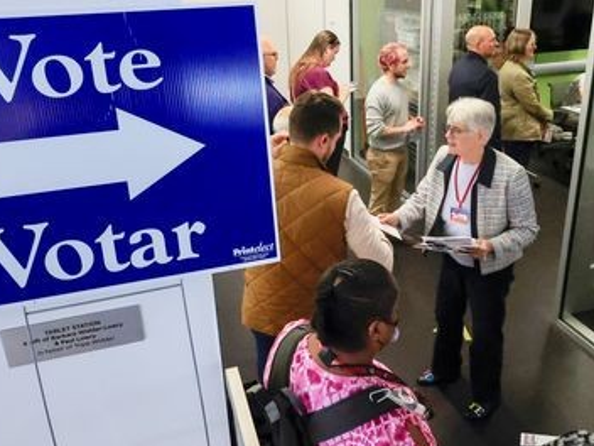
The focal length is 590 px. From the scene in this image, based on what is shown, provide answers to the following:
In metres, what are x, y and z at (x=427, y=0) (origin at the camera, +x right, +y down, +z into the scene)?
(1.01, -1.71, 4.41)

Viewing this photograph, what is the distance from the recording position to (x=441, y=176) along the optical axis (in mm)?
2470

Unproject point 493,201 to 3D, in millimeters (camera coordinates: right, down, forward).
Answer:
(799, -86, 2315)

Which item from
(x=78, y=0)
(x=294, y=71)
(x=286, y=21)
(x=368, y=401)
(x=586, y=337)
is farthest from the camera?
(x=286, y=21)

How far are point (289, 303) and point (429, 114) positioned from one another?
10.0ft

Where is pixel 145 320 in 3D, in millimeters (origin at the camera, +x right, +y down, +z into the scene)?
(-311, 202, 1275)

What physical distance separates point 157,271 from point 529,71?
4311 millimetres

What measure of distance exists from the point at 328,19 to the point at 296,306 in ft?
16.3

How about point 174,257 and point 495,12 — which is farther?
point 495,12

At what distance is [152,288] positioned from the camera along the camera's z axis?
4.05ft

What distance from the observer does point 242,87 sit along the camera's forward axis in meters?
1.07

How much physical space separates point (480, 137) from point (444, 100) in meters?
2.44

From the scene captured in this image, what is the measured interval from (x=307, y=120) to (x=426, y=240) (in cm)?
79

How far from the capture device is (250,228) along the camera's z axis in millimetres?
1167

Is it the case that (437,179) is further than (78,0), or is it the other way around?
(437,179)

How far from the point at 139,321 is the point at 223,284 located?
9.98 ft

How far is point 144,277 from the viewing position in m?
1.16

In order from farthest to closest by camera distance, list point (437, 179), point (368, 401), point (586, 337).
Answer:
point (586, 337) > point (437, 179) > point (368, 401)

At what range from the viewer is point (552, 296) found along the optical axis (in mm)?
3705

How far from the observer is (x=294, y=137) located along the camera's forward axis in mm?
2023

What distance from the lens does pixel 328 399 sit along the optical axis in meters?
1.25

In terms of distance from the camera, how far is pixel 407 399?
49.3 inches
